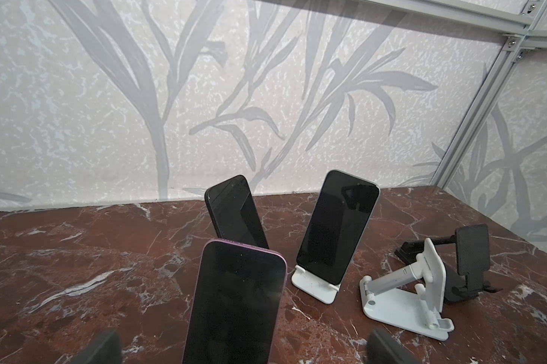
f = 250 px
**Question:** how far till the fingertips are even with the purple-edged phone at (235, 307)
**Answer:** 8.4 cm

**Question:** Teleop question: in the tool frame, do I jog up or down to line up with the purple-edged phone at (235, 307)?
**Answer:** down

